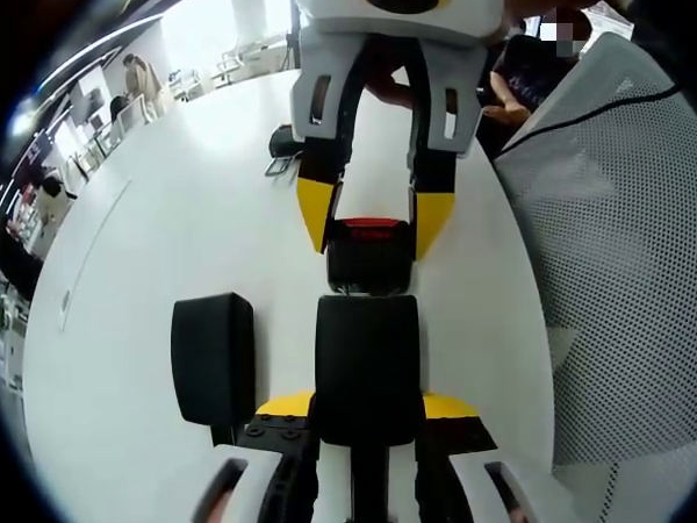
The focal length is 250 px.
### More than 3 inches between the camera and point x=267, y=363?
Yes.

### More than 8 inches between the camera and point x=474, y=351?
No.

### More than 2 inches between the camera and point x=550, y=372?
Yes.

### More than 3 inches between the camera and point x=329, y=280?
Yes.

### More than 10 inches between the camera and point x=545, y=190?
No.

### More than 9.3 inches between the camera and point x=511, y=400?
No.

